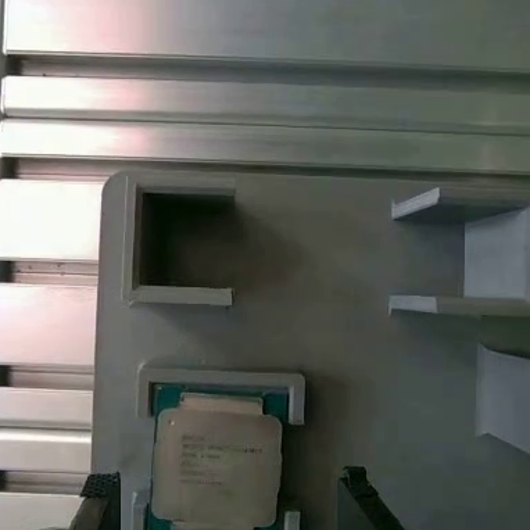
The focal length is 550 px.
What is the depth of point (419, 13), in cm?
21.1
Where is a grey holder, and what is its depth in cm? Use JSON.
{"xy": [501, 226], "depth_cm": 17.9}
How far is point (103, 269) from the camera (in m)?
0.203
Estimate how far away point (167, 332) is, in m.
0.202
